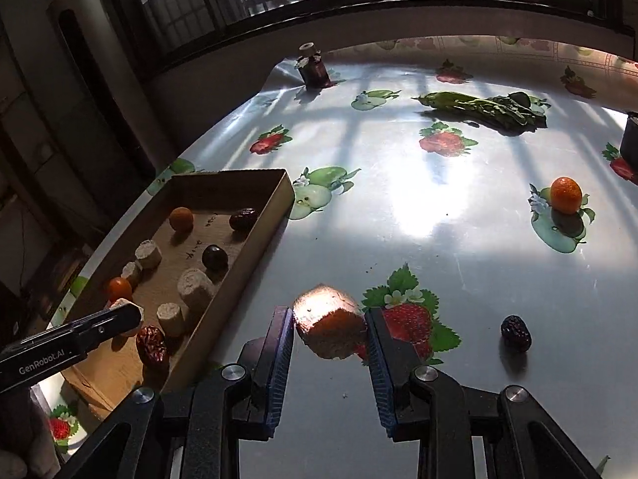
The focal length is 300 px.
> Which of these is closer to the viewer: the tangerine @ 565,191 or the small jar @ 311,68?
tangerine
